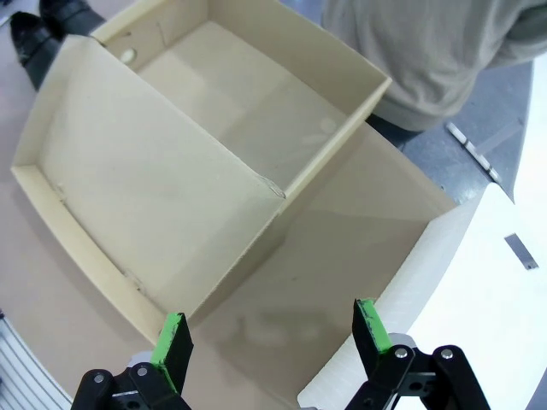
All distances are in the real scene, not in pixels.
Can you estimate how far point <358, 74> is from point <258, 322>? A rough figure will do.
0.32 m

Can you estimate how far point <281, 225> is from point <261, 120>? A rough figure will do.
0.15 m

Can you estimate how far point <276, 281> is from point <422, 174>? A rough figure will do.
0.24 m

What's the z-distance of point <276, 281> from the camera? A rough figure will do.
0.37 m

